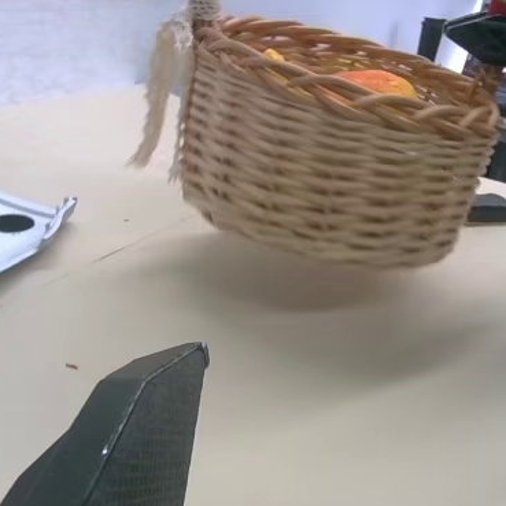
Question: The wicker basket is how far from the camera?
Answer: 28.6 centimeters

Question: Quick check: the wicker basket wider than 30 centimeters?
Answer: No

